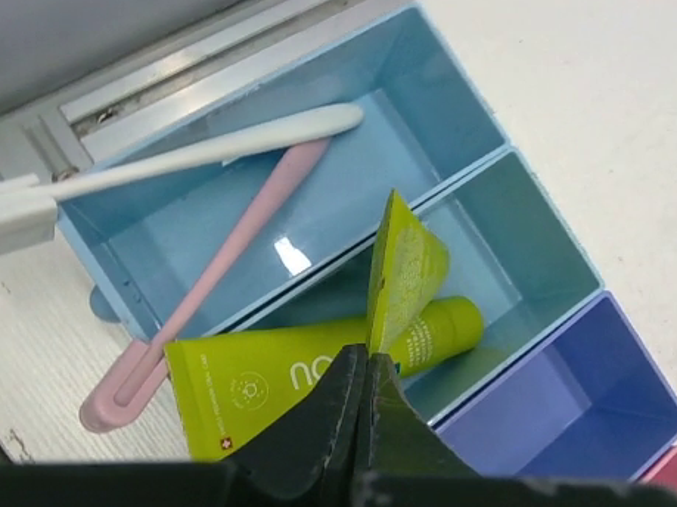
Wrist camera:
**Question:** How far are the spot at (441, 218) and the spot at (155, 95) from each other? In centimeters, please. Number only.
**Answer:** 16.2

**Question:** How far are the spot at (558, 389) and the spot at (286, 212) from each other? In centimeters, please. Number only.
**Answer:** 17.0

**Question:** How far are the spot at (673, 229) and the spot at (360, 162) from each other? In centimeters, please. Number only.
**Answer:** 19.6

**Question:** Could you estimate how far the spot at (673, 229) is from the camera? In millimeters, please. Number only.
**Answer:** 336

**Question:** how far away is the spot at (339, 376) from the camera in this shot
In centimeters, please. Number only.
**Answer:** 11.8

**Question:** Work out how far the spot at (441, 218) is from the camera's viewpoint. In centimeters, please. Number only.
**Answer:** 30.4

